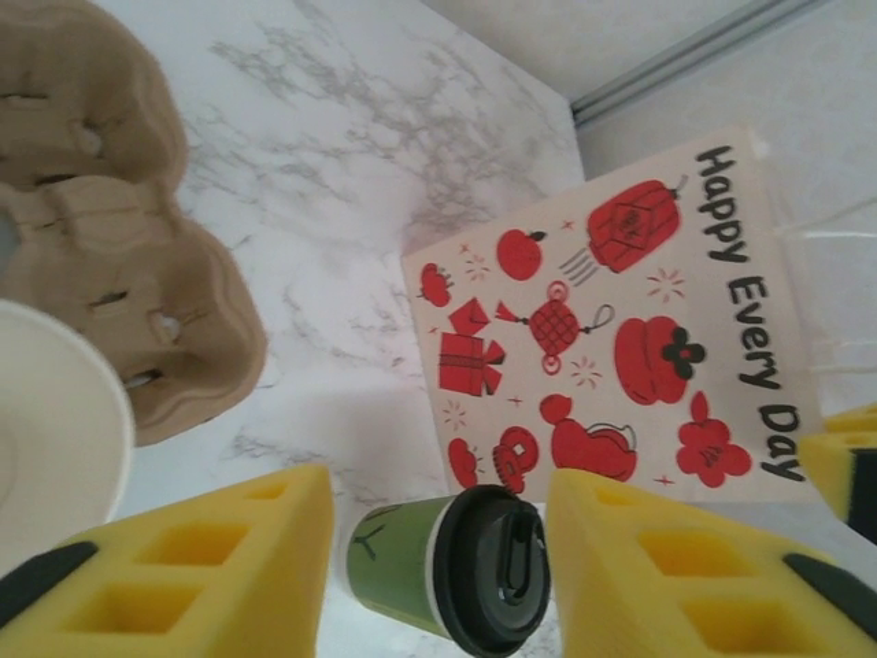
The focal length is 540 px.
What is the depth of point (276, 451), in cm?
33.8
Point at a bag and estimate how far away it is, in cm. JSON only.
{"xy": [617, 331], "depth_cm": 34.4}
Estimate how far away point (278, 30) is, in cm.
41.8
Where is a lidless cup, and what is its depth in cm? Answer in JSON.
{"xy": [48, 439], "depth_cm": 15.3}
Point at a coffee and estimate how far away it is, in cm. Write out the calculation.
Location: (452, 568)
Opposite edges: (423, 629), (488, 486)
Apparent size = sqrt((488 - 423)**2 + (629 - 486)**2) = 157 px
Real size ~ 8.3 cm
Depth = focal length * real size / apparent size = 540 * 8.3 / 157 = 28.5 cm
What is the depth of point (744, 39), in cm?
69.9
